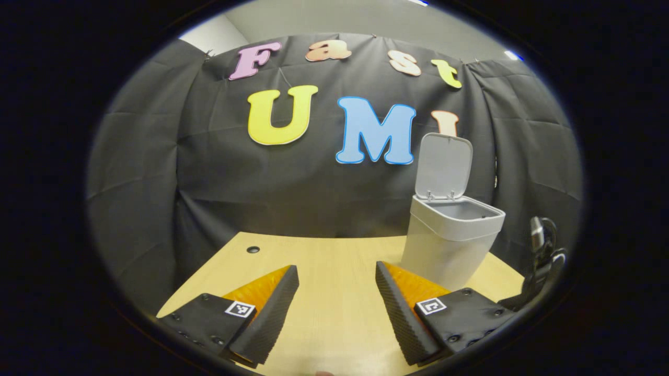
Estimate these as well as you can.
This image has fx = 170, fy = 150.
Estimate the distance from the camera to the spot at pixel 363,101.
approx. 562 millimetres

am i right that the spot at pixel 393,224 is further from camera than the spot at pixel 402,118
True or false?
true

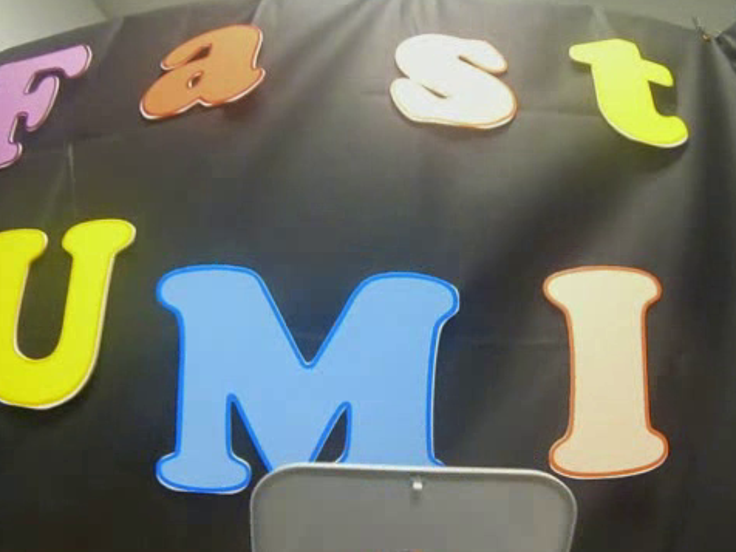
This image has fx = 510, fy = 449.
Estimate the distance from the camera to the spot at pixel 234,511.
approx. 482 millimetres

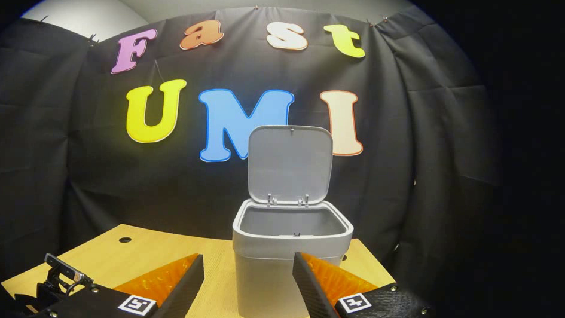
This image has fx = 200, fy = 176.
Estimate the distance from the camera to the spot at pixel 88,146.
approx. 501 millimetres

